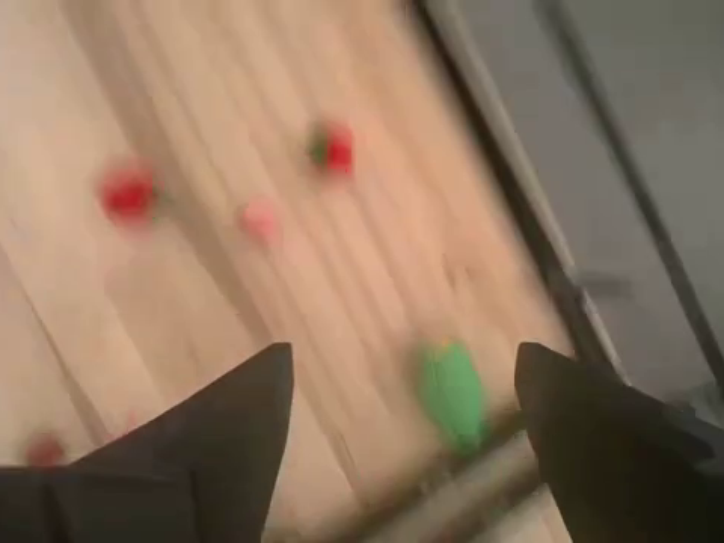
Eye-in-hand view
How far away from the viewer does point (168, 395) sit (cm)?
~36.6 centimeters
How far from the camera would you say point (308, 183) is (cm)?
~41.1 centimeters
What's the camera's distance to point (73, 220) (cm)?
~35.5 centimeters
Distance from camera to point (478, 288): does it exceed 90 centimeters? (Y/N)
N
